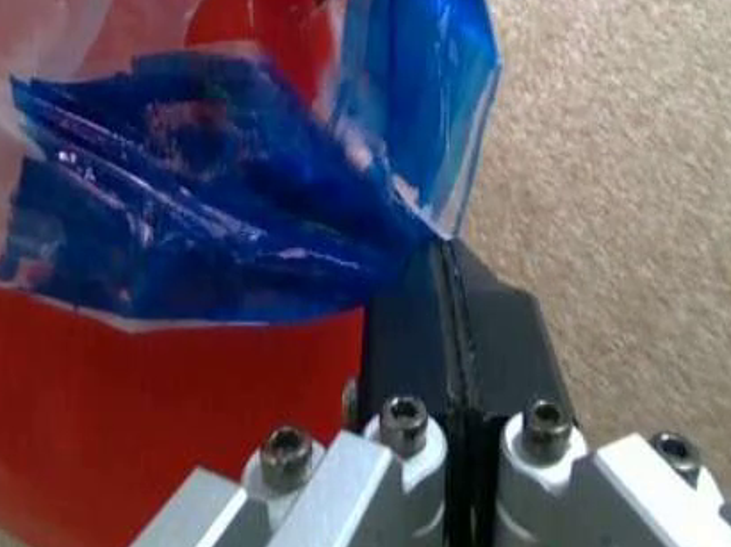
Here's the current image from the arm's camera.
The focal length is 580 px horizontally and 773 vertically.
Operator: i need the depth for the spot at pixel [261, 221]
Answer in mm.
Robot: 132 mm
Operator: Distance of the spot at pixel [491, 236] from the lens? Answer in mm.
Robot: 341 mm
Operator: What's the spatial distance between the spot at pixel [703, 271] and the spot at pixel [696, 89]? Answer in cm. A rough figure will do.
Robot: 11 cm
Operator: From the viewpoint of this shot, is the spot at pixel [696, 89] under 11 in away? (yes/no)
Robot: no
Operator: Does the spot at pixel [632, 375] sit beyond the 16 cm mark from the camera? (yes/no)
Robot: yes
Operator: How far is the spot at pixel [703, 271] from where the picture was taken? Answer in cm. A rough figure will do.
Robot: 29 cm
